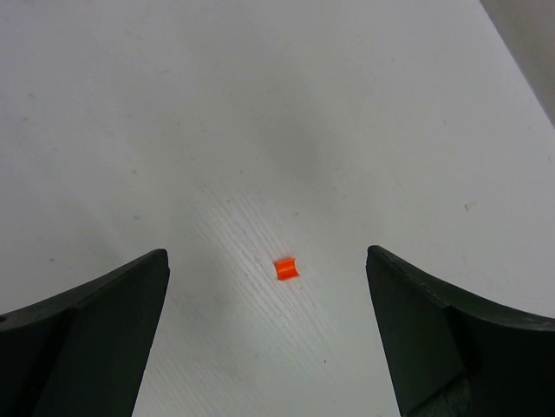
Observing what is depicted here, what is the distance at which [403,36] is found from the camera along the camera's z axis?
361 millimetres

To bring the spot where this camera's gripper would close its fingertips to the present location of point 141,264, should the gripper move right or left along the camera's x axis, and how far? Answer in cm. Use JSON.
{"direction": "left", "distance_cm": 4.4}

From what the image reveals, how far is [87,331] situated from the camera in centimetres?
8.7

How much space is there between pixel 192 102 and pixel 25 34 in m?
0.128

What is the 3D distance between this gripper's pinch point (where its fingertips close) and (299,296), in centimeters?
15.4

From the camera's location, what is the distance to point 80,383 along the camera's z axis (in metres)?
0.084

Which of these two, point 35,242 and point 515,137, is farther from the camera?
point 515,137

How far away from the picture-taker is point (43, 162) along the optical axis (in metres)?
0.245

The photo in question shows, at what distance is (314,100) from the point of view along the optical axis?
1.045ft

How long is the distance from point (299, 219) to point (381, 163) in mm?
103

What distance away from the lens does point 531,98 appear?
0.410 meters

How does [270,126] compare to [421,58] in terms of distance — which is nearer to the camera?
[270,126]

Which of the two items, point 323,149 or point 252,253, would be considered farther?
point 323,149

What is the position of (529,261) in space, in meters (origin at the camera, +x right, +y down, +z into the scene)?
(0.278, 0.056, 0.377)

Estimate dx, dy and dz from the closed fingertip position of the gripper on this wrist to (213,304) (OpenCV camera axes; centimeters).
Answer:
(-4.6, 5.4, 12.0)

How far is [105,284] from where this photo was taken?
0.101 m

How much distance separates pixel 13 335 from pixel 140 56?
0.872 ft

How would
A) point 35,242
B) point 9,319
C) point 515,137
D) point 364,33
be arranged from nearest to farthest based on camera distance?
point 9,319
point 35,242
point 364,33
point 515,137

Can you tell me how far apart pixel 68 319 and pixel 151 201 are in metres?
0.195

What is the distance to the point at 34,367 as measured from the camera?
0.224ft

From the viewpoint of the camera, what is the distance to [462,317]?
0.073 m

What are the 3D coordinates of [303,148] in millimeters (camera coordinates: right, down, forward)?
(21, -56, 309)

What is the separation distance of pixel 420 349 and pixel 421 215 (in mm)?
269

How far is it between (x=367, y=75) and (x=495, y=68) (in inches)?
7.02

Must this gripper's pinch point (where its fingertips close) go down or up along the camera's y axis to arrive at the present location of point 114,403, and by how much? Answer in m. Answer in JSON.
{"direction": "down", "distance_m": 0.038}

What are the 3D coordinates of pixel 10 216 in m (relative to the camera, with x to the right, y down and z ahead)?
(-0.187, 0.004, 0.236)

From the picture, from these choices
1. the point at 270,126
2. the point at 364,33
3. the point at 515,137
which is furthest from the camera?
the point at 515,137
